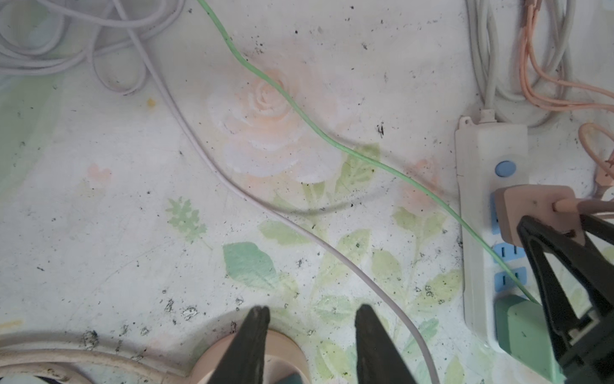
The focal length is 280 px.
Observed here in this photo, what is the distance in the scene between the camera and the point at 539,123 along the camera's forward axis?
27.2 centimetres

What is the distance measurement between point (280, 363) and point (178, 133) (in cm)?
17.5

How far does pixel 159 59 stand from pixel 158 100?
27 millimetres

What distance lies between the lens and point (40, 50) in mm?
187

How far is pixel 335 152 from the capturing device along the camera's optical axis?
0.237m

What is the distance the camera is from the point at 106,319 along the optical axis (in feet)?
0.732

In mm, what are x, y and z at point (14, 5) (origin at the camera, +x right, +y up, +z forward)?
(-193, 115, 181)

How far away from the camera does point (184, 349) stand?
0.238m

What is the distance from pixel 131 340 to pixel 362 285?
18.5 cm

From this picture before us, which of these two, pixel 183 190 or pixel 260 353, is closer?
pixel 260 353

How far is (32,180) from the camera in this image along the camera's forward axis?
19.9 centimetres

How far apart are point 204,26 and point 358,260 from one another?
214 mm

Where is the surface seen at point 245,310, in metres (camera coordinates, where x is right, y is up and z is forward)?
(-0.049, -0.087, 0.243)

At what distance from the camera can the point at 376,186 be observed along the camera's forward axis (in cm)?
24.8

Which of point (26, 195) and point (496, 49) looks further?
point (496, 49)

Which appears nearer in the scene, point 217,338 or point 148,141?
point 148,141

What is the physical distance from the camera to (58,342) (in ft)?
0.721

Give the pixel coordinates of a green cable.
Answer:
(267,79)
